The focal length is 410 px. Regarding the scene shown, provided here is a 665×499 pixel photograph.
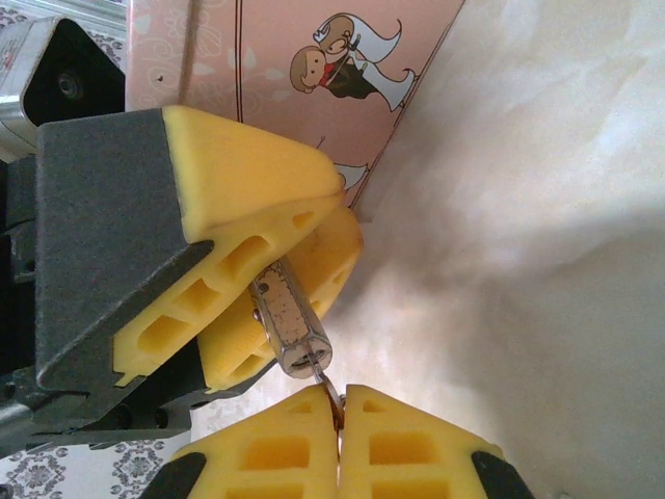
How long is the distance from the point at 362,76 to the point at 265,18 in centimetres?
3.4

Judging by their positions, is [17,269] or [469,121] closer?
[17,269]

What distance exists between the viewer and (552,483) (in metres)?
0.076

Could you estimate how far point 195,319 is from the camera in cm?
8.5

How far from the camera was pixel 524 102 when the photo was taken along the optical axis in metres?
0.092

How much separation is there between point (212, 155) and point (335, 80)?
2.29 inches

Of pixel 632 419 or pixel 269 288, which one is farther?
pixel 269 288

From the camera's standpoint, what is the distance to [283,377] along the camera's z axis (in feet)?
0.762

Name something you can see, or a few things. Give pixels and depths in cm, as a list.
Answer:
- key (334, 395): 8.4 cm
- small brass padlock (289, 312): 9.3 cm
- cartoon bridal couple (348, 57): 12.0 cm

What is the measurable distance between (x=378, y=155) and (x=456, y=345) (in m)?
0.077

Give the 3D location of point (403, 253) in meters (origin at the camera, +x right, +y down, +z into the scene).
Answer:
(0.023, 0.000, 0.131)

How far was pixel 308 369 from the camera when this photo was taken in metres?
0.093

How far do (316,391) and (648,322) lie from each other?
0.061 metres

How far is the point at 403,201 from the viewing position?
13.4 centimetres

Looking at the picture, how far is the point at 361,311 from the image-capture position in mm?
154

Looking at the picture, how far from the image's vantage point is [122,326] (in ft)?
0.240

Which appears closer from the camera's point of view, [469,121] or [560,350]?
[560,350]

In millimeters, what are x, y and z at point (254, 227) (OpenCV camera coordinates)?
(-16, -5, 82)
